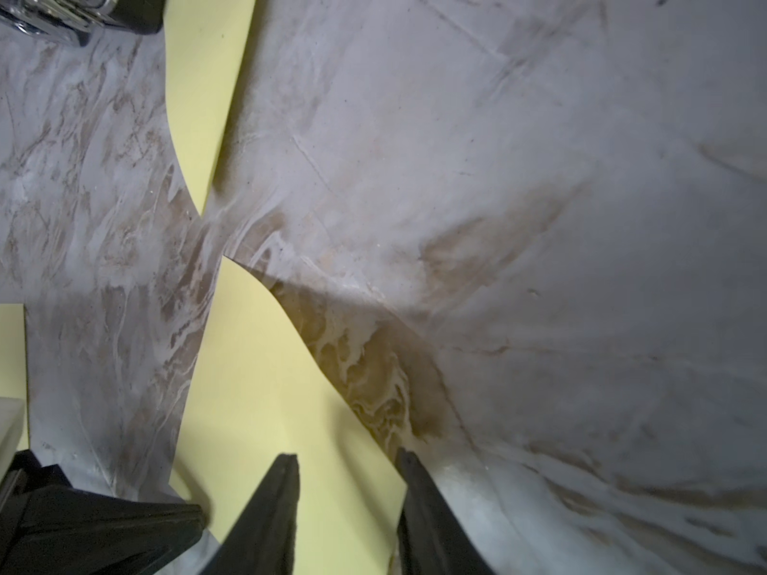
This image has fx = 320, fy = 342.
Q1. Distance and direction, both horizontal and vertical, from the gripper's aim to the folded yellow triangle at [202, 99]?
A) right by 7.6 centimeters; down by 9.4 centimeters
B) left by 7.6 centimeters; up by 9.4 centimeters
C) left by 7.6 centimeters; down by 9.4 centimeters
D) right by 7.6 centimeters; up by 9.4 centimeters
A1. B) left by 7.6 centimeters; up by 9.4 centimeters

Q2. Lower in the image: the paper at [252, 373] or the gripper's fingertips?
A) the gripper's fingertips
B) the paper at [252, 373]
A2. A) the gripper's fingertips

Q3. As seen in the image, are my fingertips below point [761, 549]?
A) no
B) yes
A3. A) no

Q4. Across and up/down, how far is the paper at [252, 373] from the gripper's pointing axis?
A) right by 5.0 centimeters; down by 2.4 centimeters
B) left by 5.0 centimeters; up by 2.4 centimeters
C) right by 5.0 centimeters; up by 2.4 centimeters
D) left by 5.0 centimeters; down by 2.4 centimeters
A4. D) left by 5.0 centimeters; down by 2.4 centimeters

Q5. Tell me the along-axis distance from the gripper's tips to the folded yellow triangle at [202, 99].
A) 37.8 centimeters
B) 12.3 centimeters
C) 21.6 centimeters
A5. B) 12.3 centimeters

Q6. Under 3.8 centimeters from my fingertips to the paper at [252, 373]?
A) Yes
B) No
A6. B) No

